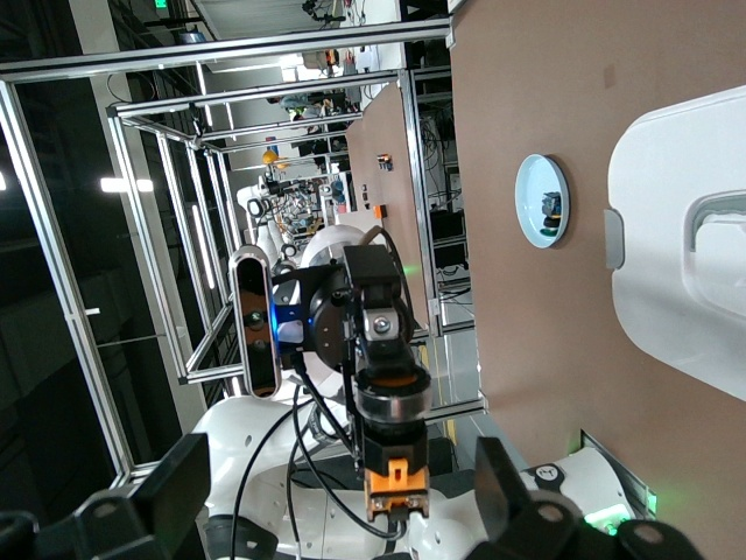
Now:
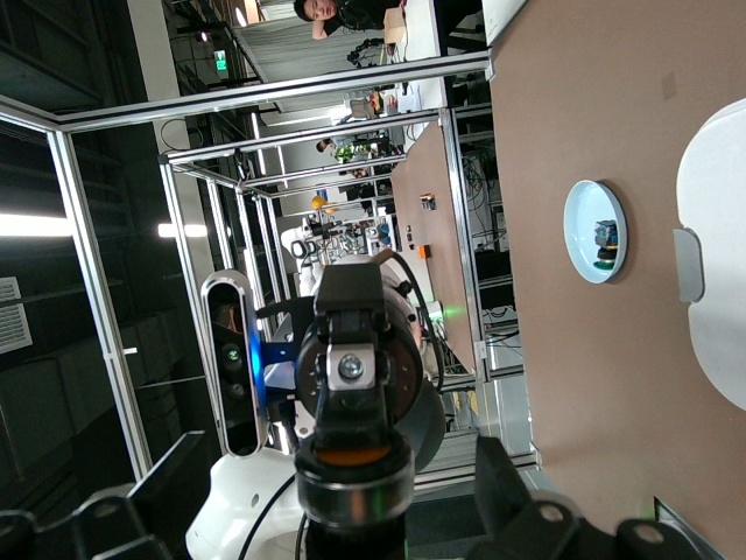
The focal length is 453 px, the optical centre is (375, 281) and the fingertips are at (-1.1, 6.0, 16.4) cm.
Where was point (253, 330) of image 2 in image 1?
[271, 296]
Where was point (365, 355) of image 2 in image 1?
[391, 316]
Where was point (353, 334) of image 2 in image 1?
[380, 301]
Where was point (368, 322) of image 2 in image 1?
[389, 292]
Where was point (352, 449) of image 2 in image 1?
[392, 377]
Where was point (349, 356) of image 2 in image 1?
[380, 317]
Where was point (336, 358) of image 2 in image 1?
[371, 319]
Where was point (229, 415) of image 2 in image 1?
[252, 366]
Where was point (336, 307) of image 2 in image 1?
[366, 282]
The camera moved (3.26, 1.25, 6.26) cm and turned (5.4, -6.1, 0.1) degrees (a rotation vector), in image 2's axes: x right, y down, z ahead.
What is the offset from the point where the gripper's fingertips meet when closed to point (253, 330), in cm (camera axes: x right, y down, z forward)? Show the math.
Match in image 1: (271, 296)
Lens distortion: small
Without the rotation = (271, 296) rotated by (-5.4, 6.1, -0.1) degrees = (320, 339)
Disparity in x = 320 - 253 = 67 px
Pixels from centre = 320 - 375 = -55 px
Depth = (focal length × move right - pixels from centre × move ahead) / disparity = (453 × 3.26 - (-55) × 6.26) / 67 = (1476.78 - (-344.3)) / 67 = 1821.08 / 67 = 27.2 cm
Right of the camera = (x - centre x) × depth / focal length = (253 - 375) × 27.2 / 453 = -7.3 cm
Down from the camera = (y - centre y) × depth / focal length = (330 - 281) × 27.2 / 453 = 2.9 cm
From the fingertips = (right, down, depth) - fingertips = (-7.3, 2.9, 27.2) - (-1.1, 6.0, 16.4) = (-6.2, -3.1, 10.8) cm
Between the fingers? no
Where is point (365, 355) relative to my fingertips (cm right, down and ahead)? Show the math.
Match in image 1: (391, 316)
Lens distortion: small
Without the rotation = (391, 316) rotated by (-5.4, 6.1, -0.1) degrees = (440, 360)
Disparity in x = 440 - 365 = 75 px
Pixels from centre = 440 - 375 = 65 px
Depth = (focal length × move right - pixels from centre × move ahead) / disparity = (453 × 3.26 - 65 × 6.26) / 75 = (1476.78 - 406.9) / 75 = 1069.88 / 75 = 14.3 cm
Right of the camera = (x - centre x) × depth / focal length = (365 - 375) × 14.3 / 453 = -0.3 cm
Down from the camera = (y - centre y) × depth / focal length = (355 - 281) × 14.3 / 453 = 2.3 cm
From the fingertips = (right, down, depth) - fingertips = (-0.3, 2.3, 14.3) - (-1.1, 6.0, 16.4) = (0.8, -3.7, -2.1) cm
Between the fingers? no
